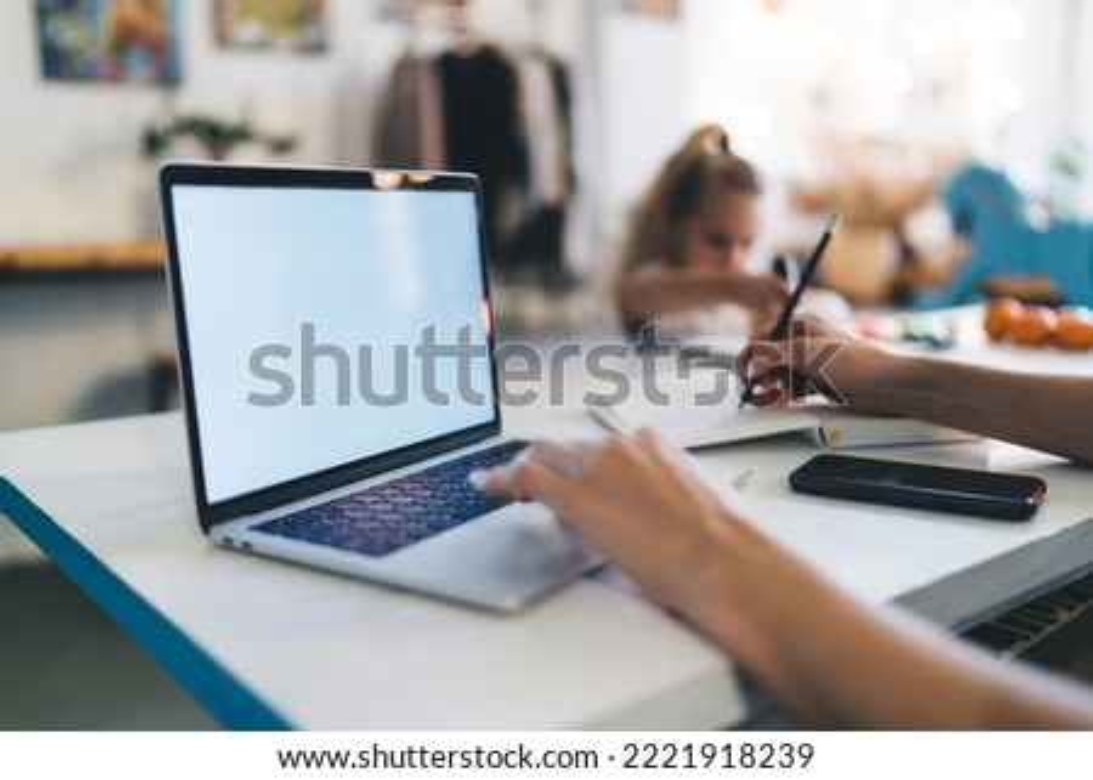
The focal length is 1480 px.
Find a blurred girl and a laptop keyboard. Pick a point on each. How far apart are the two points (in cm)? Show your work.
Blurred girl: pixel (695, 244), depth ≈ 214.3 cm
Laptop keyboard: pixel (399, 506), depth ≈ 89.1 cm
Offset in the image plane ≈ 41.4 cm
Depth offset = 214.3 − 89.1 = 125.2 cm
Straight-line distance = √(offset in the image plane² + depth offset²) = √(41.4² + 125.2²) = 131.9 cm
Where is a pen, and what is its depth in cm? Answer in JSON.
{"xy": [795, 295], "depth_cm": 115.0}
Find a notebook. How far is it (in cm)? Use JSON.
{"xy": [350, 377], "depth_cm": 95.7}
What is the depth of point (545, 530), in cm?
84.7
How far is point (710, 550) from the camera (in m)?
0.740
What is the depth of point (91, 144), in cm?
241.3
